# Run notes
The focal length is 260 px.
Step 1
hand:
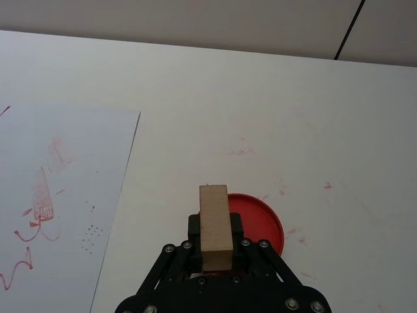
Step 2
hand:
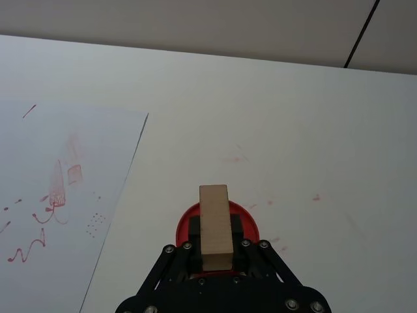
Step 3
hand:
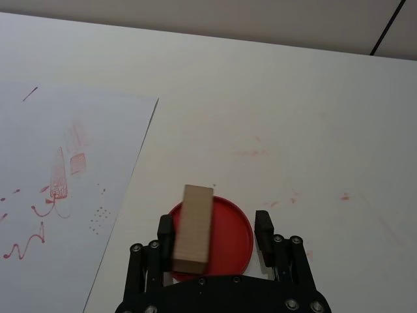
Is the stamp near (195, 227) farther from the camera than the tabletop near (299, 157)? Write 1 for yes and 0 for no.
0
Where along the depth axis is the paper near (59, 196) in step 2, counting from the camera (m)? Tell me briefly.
Roughly 0.220 metres from the viewpoint.
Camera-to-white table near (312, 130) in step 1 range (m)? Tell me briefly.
0.257 metres or so.
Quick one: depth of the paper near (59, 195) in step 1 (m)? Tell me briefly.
Its depth is about 0.198 metres.
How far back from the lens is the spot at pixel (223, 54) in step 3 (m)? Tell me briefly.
Maybe 0.289 metres.
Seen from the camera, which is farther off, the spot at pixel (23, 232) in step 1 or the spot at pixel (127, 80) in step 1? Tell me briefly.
That would be the spot at pixel (127, 80) in step 1.
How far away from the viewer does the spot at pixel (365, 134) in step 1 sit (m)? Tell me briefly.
0.261 metres, roughly.
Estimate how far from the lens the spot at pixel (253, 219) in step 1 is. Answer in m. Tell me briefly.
Looks like 0.191 metres.
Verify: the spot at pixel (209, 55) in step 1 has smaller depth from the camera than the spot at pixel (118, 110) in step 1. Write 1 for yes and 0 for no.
0
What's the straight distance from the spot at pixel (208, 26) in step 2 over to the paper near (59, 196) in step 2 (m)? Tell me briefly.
Approximately 0.292 metres.
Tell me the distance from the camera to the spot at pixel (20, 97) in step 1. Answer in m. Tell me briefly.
0.243 metres from the camera.
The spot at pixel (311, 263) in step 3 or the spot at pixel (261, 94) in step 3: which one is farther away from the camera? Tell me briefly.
The spot at pixel (261, 94) in step 3 is further away.
